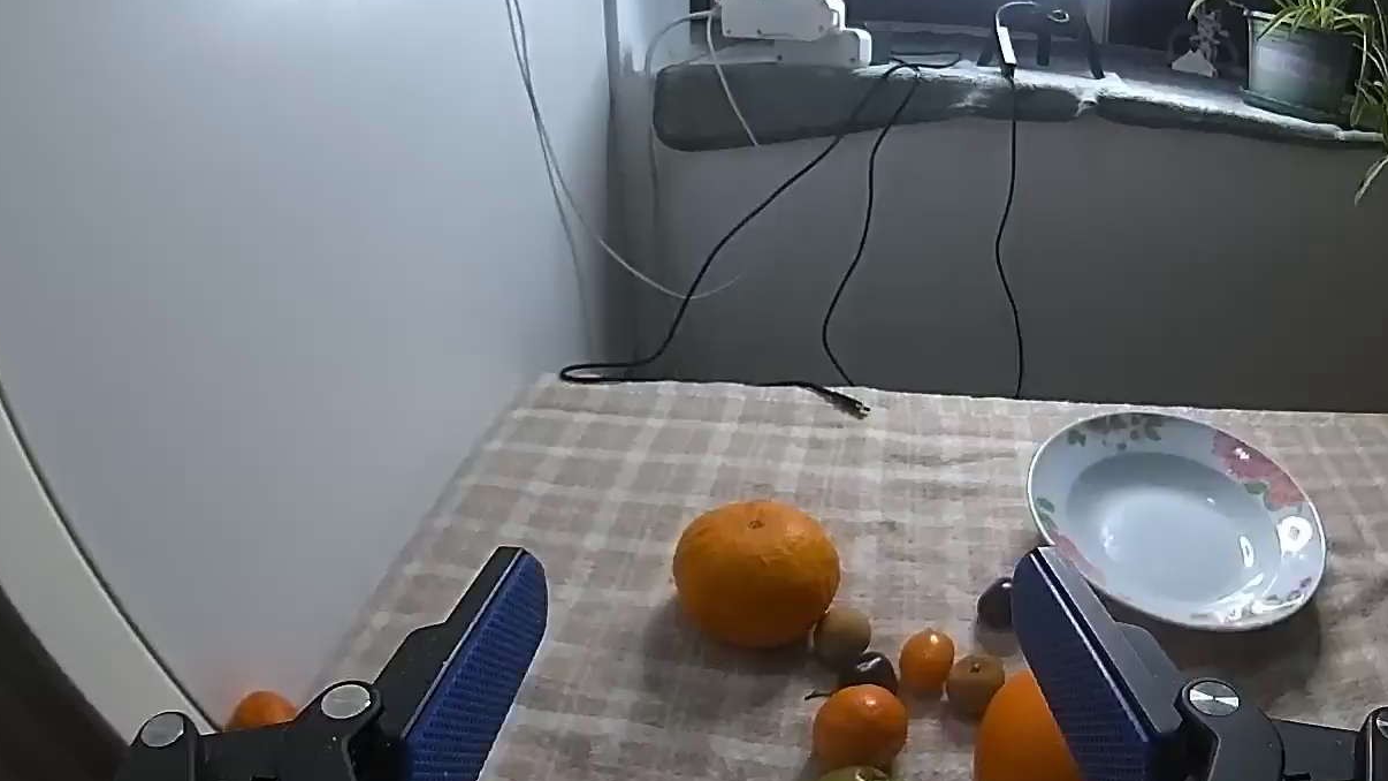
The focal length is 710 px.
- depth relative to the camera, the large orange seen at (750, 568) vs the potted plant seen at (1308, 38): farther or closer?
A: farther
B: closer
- B
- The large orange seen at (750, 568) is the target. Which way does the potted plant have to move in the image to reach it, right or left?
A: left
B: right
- A
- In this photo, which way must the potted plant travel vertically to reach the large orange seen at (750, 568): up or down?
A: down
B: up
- A
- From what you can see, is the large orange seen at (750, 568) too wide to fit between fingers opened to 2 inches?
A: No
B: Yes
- B
